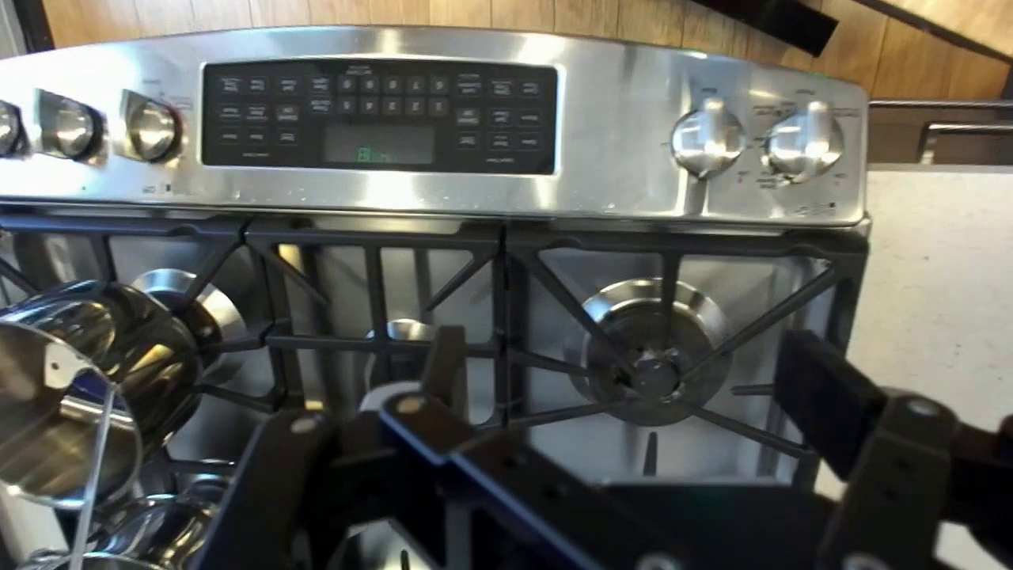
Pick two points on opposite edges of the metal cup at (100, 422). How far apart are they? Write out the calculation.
Physical size: about 17.6 cm
Edges: (100, 282), (100, 499)
Size in the image = 499 - 282 = 217 px
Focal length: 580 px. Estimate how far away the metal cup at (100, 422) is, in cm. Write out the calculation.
Depth = focal length * physical size / size in the image = 580 * 17.6 / 217 = 47.0 cm
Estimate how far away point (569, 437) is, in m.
0.568
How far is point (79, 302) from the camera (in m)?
0.453
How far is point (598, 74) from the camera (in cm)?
44.3
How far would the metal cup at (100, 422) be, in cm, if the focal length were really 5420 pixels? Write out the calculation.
Depth = focal length * physical size / size in the image = 5420 * 17.6 / 217 = 439.6 cm
